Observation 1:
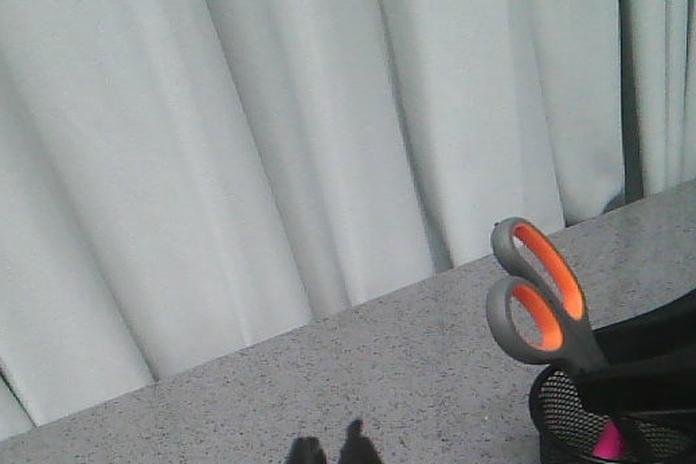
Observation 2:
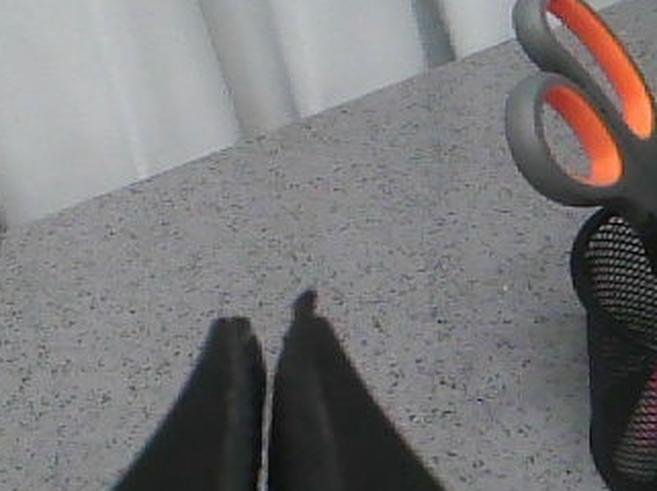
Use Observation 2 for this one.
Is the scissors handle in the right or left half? Right.
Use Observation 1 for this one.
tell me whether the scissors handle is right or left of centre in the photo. Right.
